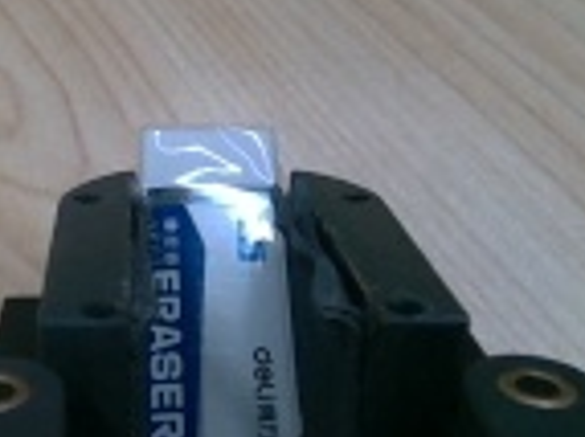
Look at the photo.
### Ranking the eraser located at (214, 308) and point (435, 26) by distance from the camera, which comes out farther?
Point (435, 26)

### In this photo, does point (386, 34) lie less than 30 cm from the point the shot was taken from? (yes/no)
Yes

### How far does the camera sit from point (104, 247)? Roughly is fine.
8 cm

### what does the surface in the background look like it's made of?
it looks like wood, or something with a wood-grain finish.

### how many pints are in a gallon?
there are 8 pints in a gallon.

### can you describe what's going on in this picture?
a black gripper is holding a white and blue eraser between its two jaws. the eraser is in shiny clear wrapping that catches the light. behind it is a pale surface with a wood-grain pattern.

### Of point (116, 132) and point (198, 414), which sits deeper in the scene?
Point (116, 132)

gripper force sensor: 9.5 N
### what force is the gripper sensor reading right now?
the gripper force sensor reads 9.5 N.

